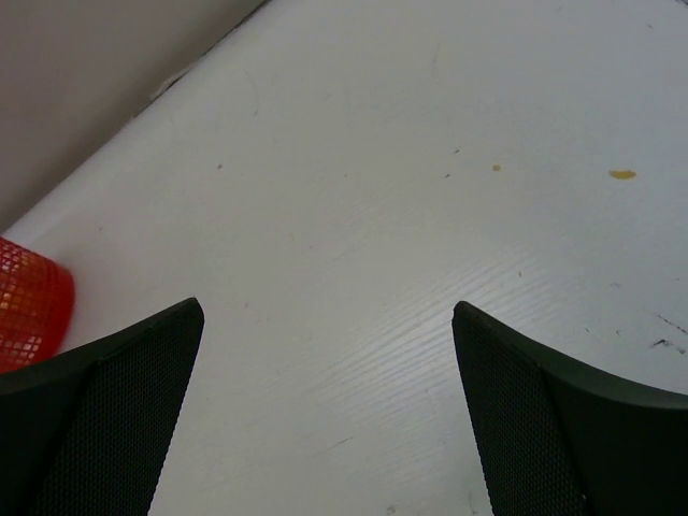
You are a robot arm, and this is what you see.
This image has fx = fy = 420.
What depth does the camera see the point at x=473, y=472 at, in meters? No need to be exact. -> 0.24 m
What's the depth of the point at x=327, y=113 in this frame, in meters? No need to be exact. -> 0.41 m
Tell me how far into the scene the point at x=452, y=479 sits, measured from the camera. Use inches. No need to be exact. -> 10 in
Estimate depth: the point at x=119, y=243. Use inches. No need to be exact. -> 20 in
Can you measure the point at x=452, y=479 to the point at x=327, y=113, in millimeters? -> 329 mm
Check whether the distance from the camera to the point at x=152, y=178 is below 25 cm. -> nope
